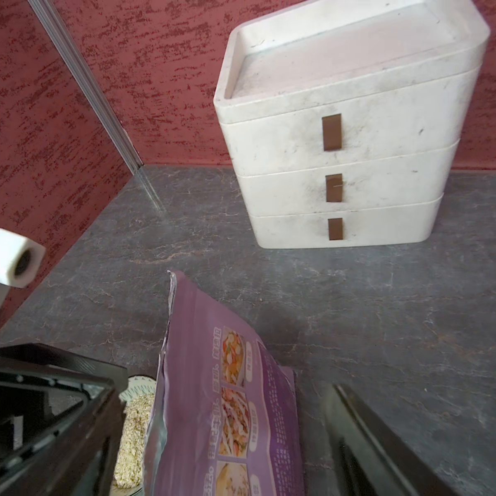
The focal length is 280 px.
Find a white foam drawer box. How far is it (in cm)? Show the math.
Location: (345, 83)
Endpoints: (220, 123), (462, 123)
Size in the image = 462 - 220 = 242 px
Real size ≈ 26.4 cm
Distance = focal length × real size / size in the image = 280 × 26.4 / 242 = 30.5 cm
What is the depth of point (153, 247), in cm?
60.5
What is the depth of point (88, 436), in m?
0.070
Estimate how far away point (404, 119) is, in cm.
29.9
